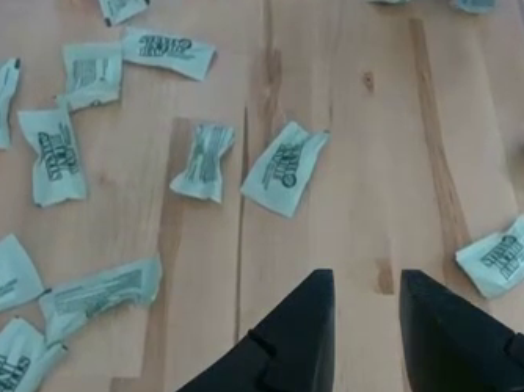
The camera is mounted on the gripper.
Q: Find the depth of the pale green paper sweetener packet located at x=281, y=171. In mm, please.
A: 304
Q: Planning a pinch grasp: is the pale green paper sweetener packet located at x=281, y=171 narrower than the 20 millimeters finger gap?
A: No.
